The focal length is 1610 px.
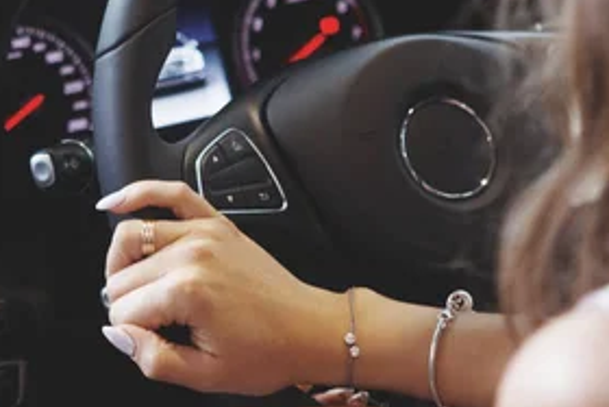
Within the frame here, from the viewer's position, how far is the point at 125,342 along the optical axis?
1.13 m

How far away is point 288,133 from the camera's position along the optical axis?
4.42 ft

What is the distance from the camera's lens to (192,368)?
44.0 inches

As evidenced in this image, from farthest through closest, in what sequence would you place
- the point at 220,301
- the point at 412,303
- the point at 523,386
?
the point at 412,303, the point at 220,301, the point at 523,386

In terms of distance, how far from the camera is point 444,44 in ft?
4.61

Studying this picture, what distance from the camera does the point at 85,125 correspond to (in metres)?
1.58

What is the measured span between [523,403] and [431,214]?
0.68 meters

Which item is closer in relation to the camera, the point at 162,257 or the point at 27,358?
the point at 162,257

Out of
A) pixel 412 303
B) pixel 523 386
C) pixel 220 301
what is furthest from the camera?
pixel 412 303

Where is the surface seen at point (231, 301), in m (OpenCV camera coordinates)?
(-0.05, 0.07, 1.12)

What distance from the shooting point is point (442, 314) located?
3.96 ft

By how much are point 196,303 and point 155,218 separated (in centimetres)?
10

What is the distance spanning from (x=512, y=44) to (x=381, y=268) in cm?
25

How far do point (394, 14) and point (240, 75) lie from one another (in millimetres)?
214

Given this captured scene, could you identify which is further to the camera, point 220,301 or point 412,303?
point 412,303

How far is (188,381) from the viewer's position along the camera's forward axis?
3.68 feet

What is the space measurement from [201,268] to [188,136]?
0.81 feet

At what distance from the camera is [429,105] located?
1386 millimetres

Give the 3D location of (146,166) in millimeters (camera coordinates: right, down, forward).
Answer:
(-119, -28, 1206)

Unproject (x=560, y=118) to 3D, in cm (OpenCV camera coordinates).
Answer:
(16, -5, 103)

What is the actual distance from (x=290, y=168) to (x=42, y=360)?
1.20 ft

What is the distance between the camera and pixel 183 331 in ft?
3.72

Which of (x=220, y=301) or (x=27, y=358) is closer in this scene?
(x=220, y=301)
